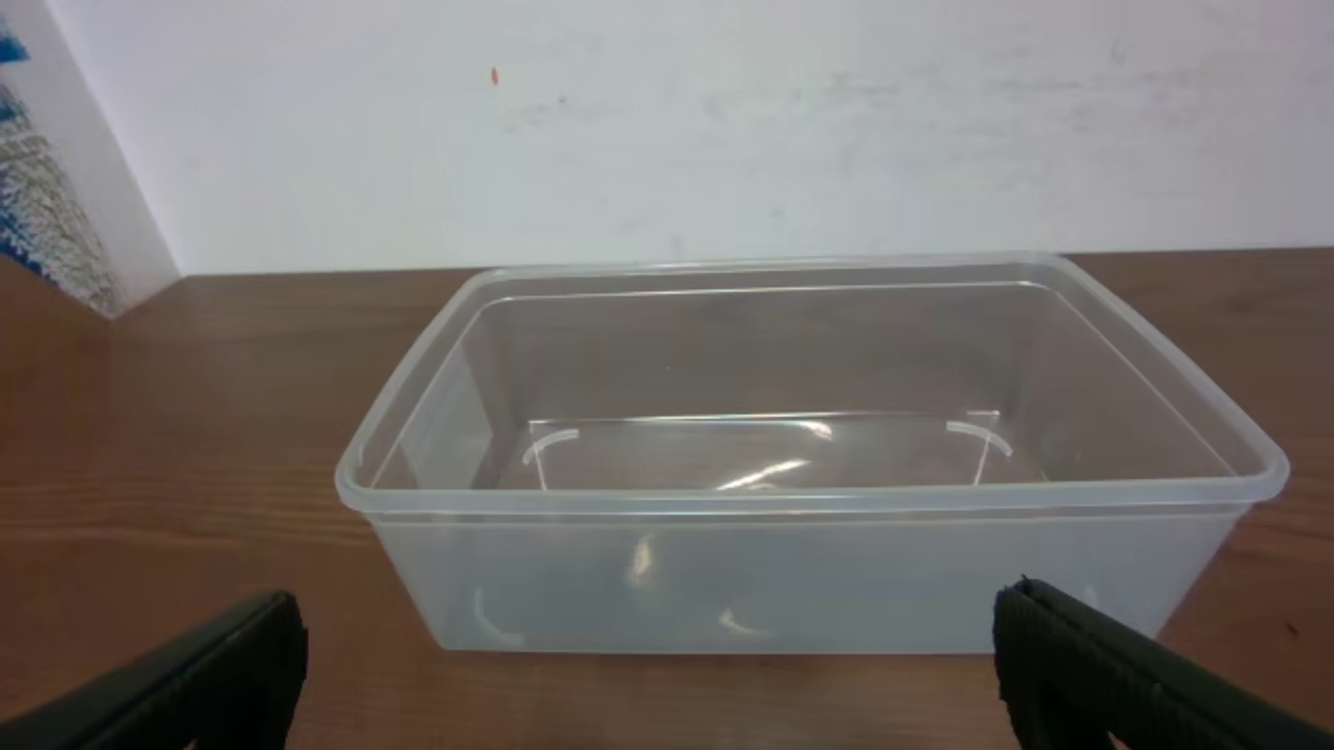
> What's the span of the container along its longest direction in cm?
Roughly 31.3 centimetres
